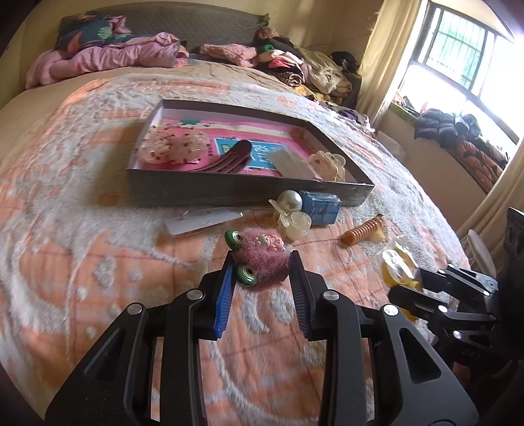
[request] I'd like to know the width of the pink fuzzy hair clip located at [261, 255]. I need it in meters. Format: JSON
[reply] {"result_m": 0.031}
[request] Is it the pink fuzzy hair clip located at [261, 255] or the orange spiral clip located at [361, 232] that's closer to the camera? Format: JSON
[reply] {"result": "pink fuzzy hair clip"}
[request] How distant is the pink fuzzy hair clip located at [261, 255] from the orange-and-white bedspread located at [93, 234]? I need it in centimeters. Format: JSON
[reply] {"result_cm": 13.9}
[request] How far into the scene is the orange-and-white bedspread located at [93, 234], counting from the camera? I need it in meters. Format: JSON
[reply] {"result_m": 0.123}
